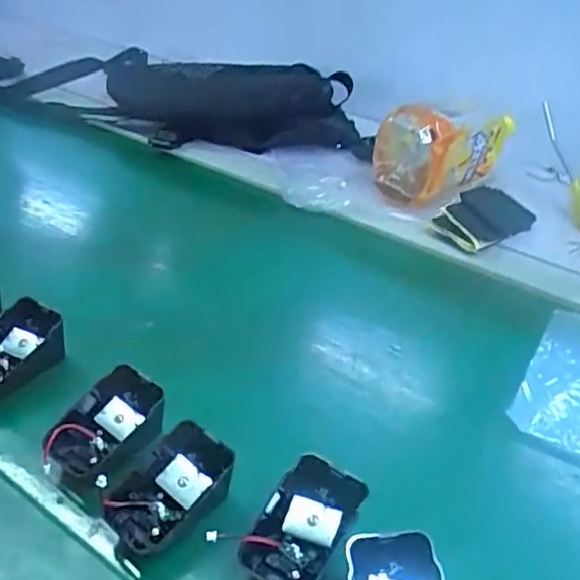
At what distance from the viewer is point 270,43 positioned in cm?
66.9

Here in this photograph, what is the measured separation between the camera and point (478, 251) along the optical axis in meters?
0.578

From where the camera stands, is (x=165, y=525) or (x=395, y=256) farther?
(x=395, y=256)

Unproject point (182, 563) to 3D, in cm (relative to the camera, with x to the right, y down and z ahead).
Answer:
(-5.7, 14.6, 32.6)

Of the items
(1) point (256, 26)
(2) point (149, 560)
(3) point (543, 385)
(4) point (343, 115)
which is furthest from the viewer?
(4) point (343, 115)

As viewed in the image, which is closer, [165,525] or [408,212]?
[165,525]

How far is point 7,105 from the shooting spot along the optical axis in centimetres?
86.4

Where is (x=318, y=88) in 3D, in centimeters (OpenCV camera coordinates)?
(3.7, -26.1, 78.9)

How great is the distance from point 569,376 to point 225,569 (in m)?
0.288

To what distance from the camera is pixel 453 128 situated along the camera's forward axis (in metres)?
0.606

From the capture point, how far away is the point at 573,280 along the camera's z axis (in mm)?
558

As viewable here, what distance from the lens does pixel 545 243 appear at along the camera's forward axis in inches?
24.11

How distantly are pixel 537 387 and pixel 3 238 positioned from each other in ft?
3.510

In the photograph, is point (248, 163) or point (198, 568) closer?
point (198, 568)

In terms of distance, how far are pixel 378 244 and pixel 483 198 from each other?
12.1cm

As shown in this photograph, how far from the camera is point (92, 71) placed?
30.09 inches

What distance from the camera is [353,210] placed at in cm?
63.5

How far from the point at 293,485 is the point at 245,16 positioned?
0.417 metres

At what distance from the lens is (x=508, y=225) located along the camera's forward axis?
2.082 feet

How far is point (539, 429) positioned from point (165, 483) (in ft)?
0.810

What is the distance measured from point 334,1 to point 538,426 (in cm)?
54.3

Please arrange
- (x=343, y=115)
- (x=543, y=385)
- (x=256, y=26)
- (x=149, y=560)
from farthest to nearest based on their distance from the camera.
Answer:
(x=343, y=115) > (x=256, y=26) > (x=543, y=385) > (x=149, y=560)

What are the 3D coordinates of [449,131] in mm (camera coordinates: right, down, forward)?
(159, -158, 606)
